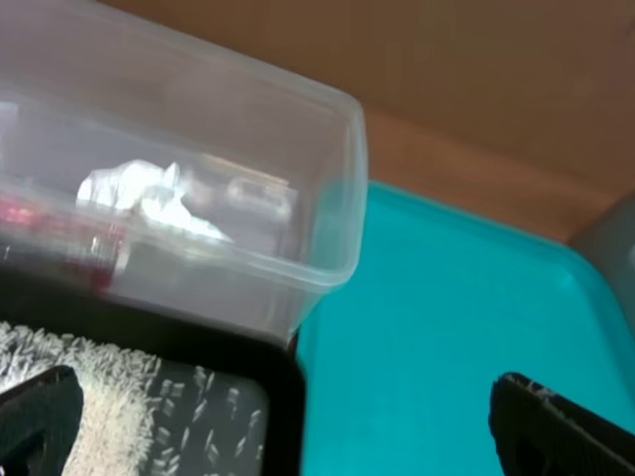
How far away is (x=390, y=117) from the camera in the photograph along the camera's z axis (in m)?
0.563

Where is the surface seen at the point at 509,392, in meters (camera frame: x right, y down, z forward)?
(0.040, 0.032, 0.091)

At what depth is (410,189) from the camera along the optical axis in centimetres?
46.8

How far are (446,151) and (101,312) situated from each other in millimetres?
455

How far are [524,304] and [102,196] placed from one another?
363 mm

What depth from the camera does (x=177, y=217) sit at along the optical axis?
0.278 metres

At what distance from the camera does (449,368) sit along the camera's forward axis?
0.323 meters

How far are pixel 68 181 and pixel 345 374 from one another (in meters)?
0.247

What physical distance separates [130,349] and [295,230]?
162 millimetres

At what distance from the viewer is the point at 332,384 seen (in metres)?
0.280

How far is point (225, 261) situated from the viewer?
0.651ft

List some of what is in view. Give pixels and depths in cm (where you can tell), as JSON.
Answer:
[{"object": "clear tub", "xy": [327, 198]}, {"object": "crumpled tissue", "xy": [148, 192], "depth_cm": 27.3}]

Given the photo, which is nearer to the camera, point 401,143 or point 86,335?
point 86,335

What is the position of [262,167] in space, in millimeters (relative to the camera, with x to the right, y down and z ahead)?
(-49, -62, 376)

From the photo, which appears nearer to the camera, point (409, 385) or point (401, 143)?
point (409, 385)

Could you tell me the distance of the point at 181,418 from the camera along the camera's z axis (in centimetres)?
23.3

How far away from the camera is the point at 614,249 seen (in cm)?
45.6

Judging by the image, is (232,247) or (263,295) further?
(263,295)
